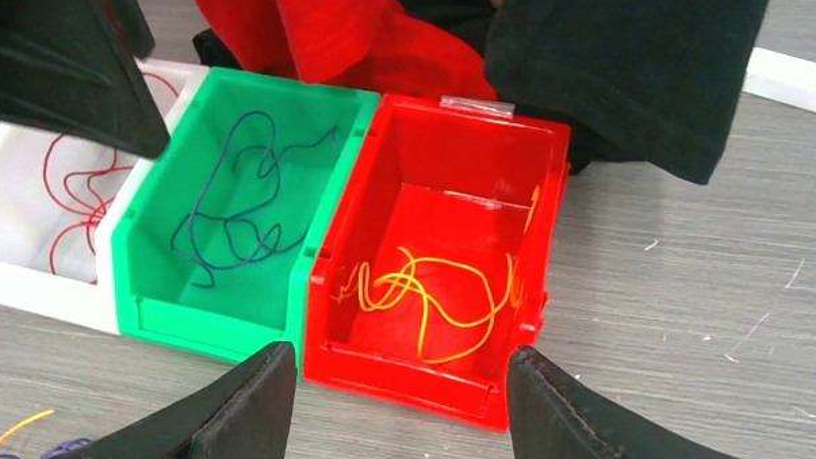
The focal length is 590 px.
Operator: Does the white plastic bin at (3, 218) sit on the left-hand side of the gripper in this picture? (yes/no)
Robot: yes
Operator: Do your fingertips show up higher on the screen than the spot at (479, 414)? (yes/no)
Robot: Yes.
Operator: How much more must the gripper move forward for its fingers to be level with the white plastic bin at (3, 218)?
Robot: Roughly 20.2cm.
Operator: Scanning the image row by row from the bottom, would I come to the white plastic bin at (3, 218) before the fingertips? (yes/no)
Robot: No.
